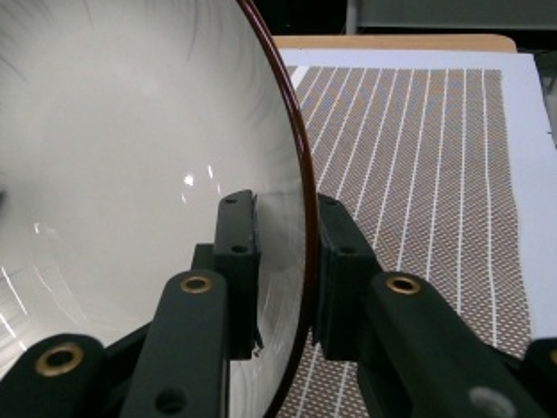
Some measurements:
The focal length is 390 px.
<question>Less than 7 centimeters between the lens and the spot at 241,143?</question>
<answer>Nope</answer>
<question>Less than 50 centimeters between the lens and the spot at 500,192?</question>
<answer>Yep</answer>
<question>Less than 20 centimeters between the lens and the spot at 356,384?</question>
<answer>Yep</answer>
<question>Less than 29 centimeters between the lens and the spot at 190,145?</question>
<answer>Yep</answer>
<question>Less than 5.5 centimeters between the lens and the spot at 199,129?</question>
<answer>Nope</answer>
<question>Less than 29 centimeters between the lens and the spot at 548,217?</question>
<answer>Yep</answer>
